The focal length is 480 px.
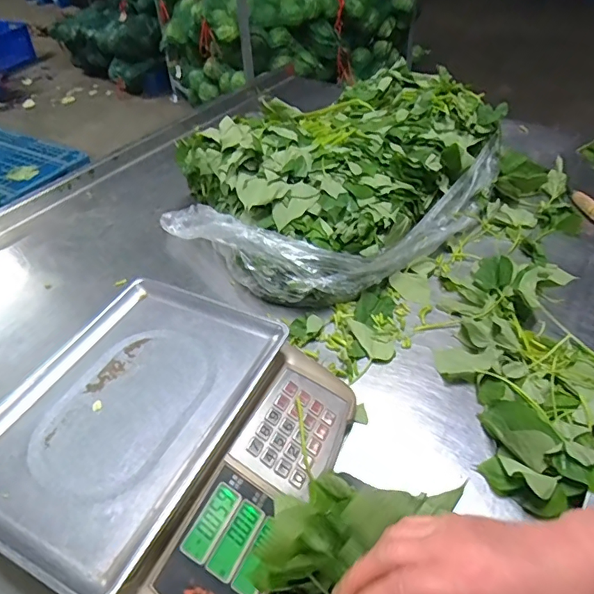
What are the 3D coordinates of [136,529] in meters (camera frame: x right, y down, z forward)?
(-0.145, 0.210, 0.430)

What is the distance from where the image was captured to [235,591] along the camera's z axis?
1.477 feet

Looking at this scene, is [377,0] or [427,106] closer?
[427,106]

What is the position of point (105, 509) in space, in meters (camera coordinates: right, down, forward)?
(-0.178, 0.199, 0.445)

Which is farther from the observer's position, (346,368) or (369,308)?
(369,308)

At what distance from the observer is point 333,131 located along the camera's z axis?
2.943ft

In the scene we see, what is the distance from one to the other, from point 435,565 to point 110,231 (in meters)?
0.84

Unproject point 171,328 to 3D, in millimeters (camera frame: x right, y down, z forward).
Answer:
(-160, 39, 606)

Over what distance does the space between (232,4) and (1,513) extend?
219.4cm

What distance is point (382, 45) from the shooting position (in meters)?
2.27

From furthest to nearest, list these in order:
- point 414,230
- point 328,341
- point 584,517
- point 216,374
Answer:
1. point 414,230
2. point 328,341
3. point 216,374
4. point 584,517

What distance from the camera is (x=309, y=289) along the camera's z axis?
724 millimetres

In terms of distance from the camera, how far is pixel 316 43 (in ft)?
7.12

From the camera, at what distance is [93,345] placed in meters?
0.59

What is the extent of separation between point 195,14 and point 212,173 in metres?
1.73

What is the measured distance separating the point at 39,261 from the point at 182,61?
6.845ft

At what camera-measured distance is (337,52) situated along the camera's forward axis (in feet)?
7.30

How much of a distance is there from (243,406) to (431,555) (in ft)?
1.00

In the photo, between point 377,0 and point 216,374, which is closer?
point 216,374

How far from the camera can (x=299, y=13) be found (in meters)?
2.06

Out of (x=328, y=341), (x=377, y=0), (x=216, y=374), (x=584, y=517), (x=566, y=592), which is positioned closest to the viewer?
(x=566, y=592)

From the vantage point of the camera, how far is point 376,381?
0.65 meters

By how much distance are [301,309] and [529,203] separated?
1.681 ft
